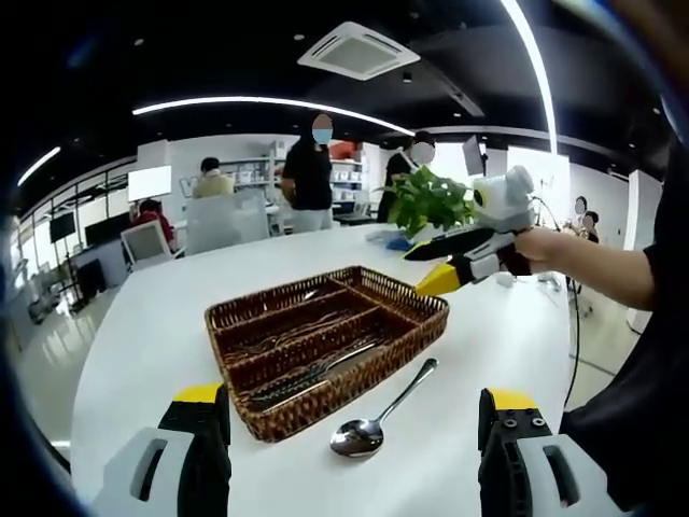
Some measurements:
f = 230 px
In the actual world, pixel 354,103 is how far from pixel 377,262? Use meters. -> 4.107 meters
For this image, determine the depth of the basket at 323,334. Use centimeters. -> 30.1 centimeters
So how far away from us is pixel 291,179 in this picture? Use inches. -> 58.0 inches
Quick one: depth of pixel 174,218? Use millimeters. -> 3146 millimeters
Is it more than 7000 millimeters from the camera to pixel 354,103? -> No
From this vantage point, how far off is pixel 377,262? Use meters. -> 0.736 meters
